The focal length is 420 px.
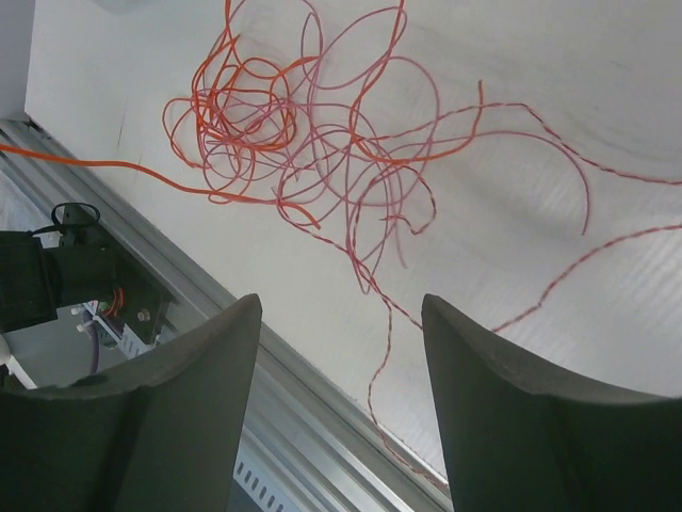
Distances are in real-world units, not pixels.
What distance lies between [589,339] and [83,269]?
44.0 cm

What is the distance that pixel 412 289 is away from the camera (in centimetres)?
28.0

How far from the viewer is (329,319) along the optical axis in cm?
32.0

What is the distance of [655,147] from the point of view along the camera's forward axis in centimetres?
20.2

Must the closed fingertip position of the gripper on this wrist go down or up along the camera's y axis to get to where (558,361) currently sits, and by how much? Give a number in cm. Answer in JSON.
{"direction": "down", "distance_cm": 4.0}

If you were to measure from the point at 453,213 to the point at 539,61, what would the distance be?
0.094 meters

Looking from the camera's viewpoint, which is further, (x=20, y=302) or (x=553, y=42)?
(x=20, y=302)

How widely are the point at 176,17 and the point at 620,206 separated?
0.376 meters

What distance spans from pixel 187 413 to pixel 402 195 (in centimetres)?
21.7

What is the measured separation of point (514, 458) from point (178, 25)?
417 mm

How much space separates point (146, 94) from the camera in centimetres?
39.8

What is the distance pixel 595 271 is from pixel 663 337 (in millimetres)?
45

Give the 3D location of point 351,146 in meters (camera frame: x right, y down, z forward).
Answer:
(0.006, -0.080, 0.289)

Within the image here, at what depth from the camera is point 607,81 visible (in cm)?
20.9

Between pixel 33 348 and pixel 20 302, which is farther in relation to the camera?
pixel 33 348

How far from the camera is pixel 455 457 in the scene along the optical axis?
0.360ft

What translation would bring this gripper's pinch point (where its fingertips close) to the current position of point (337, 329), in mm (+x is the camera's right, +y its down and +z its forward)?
(-2, 34, 168)

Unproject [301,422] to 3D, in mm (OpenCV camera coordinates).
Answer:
(-35, 136, 350)

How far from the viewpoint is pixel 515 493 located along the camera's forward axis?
7.4 centimetres

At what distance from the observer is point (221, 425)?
106 mm

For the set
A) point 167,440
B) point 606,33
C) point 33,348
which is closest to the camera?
point 167,440

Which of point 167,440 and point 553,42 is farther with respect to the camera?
point 553,42

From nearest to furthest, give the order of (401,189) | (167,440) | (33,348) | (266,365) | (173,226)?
(167,440) → (401,189) → (266,365) → (173,226) → (33,348)

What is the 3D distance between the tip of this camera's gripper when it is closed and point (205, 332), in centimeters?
5.4

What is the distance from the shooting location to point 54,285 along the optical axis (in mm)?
396

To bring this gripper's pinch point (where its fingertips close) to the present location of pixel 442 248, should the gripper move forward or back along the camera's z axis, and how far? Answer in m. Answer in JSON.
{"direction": "forward", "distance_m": 0.116}

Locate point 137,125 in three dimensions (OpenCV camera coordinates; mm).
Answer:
(-204, -136, 411)
